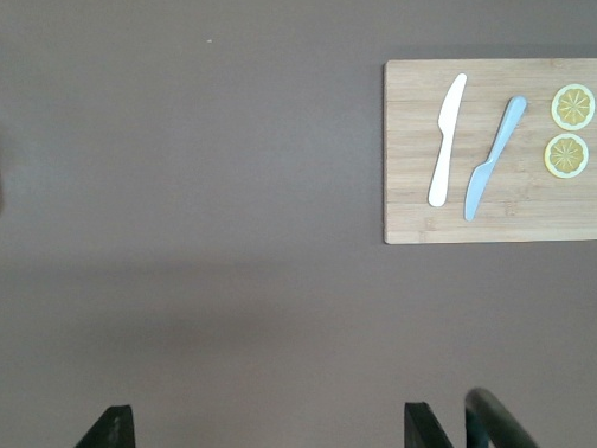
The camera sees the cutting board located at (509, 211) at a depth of 0.61 m.
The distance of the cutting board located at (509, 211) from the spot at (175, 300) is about 0.47 m.
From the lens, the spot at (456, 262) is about 0.63 m away.
